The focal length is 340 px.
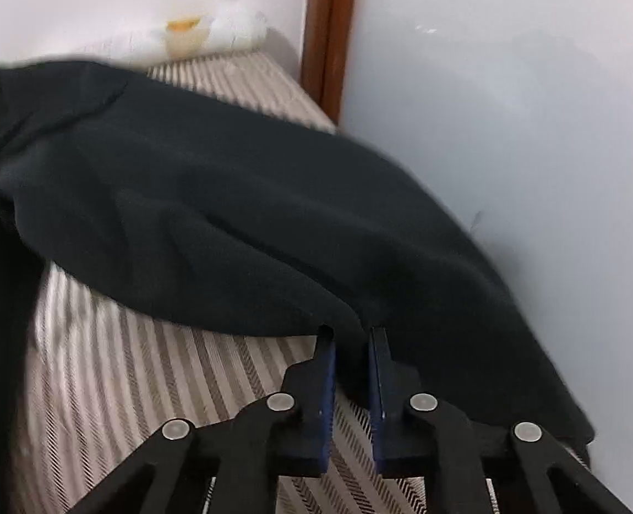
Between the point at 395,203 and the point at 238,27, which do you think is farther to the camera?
the point at 238,27

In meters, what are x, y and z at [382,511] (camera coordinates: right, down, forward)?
(0.019, 0.082, 0.086)

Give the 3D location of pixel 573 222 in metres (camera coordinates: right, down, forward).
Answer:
(0.197, -0.026, 0.208)

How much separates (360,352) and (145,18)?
43.9 centimetres

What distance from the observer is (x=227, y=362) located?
0.12 metres

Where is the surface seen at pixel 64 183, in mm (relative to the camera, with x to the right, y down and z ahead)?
(-157, -43, 165)

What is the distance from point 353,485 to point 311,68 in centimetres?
48.7

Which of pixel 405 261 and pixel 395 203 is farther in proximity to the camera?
pixel 395 203

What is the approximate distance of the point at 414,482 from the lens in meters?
0.09

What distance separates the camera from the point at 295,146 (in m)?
0.20

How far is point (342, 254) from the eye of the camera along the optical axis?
145mm

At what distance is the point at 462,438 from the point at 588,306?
237 mm

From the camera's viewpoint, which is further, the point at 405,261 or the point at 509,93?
the point at 509,93

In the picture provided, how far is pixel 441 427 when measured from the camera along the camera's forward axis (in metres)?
0.07

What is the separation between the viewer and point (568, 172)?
200 mm

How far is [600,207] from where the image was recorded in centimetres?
18.2

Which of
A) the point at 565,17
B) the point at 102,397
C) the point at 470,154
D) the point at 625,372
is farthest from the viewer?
the point at 470,154

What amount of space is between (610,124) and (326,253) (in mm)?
214

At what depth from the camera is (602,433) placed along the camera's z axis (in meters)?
0.20

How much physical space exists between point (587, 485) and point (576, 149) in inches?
9.31

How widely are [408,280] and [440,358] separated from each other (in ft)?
0.12

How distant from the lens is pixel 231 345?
0.424 feet

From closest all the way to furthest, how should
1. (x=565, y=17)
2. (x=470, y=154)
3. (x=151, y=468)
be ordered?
(x=151, y=468), (x=565, y=17), (x=470, y=154)
